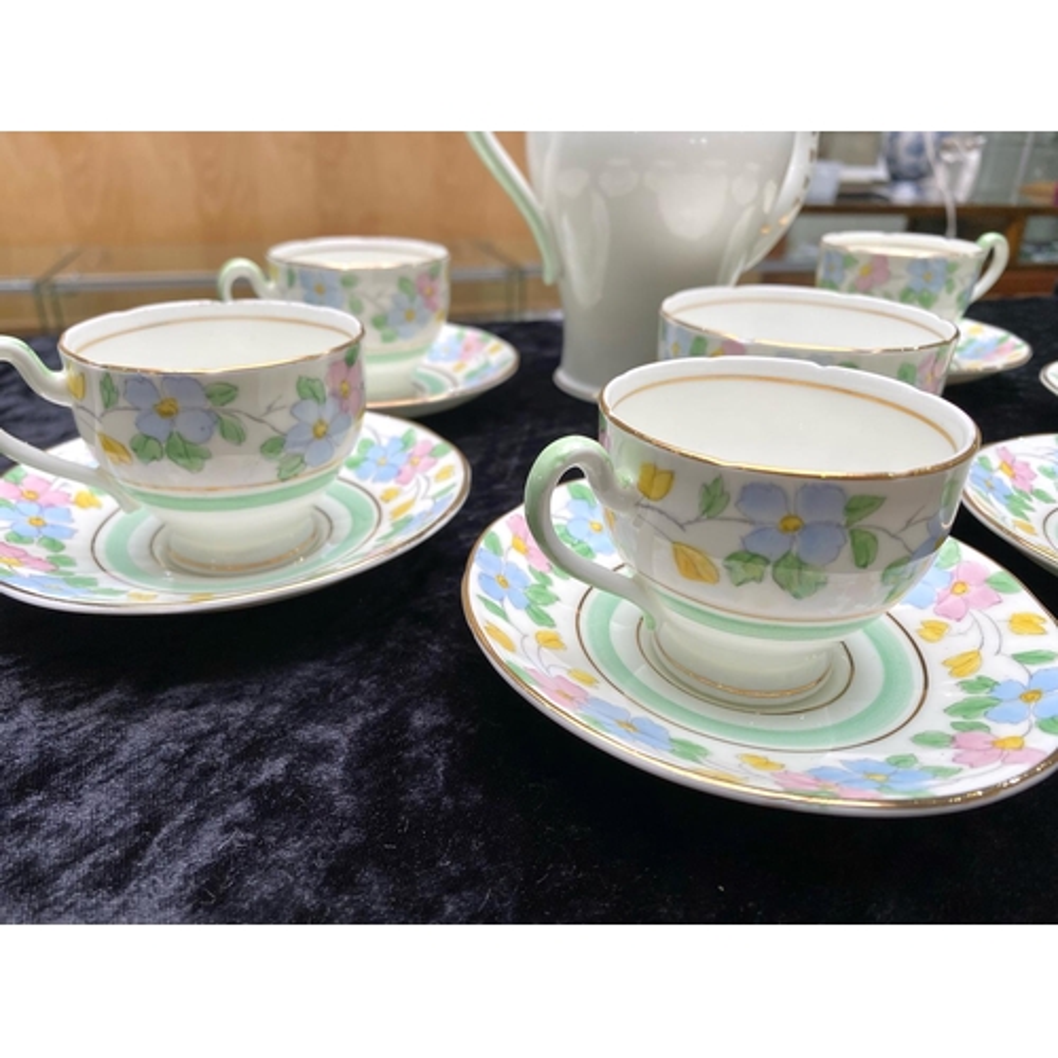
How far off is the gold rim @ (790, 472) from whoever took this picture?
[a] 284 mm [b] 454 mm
[a]
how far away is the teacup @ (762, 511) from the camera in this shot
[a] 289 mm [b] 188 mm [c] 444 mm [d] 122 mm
[a]
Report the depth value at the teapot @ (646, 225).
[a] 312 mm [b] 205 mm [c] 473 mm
[c]
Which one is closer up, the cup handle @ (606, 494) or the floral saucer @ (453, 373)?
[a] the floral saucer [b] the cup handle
[b]
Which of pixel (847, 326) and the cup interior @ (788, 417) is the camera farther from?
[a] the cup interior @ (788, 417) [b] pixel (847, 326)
[b]
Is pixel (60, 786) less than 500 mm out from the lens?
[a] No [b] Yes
[b]
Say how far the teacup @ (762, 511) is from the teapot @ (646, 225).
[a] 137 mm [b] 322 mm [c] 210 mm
[c]
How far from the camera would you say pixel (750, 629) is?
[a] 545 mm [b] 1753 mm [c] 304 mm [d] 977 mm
[c]
